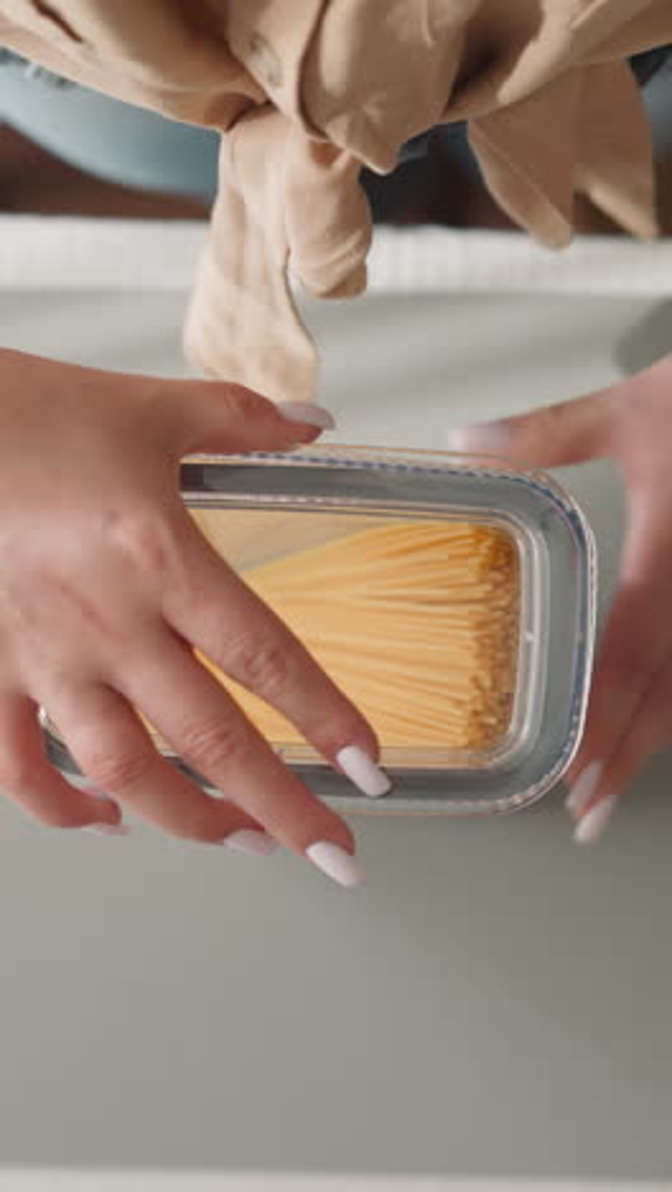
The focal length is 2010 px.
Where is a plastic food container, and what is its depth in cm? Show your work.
Pixel: (416, 615)
Edges: (197, 457), (579, 737)
Apparent size = √((579 − 197)² + (737 − 457)²) = 474 px
Physical size ≈ 13.5 cm
Depth = focal length × physical size ÷ apparent size = 2010 × 13.5 ÷ 474 = 57.2 cm
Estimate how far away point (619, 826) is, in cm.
65.5
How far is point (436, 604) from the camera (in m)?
0.575
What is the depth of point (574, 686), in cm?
57.5
